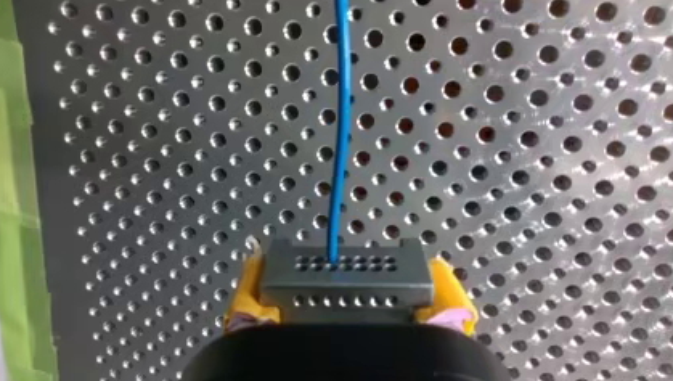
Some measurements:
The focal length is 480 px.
(1) closest to cam between the spot at pixel column 567, row 235 and the grey connector near column 347, row 272?
Solution: Pretty sure it's the grey connector near column 347, row 272.
(2) Please report the distance between the lens and the spot at pixel column 251, row 156. A rough figure will do.
Solution: The camera is 0.27 m from the spot at pixel column 251, row 156.
(3) For this image, determine the depth of the spot at pixel column 505, row 245. A rough figure will do.
Solution: Somewhere near 0.26 m.
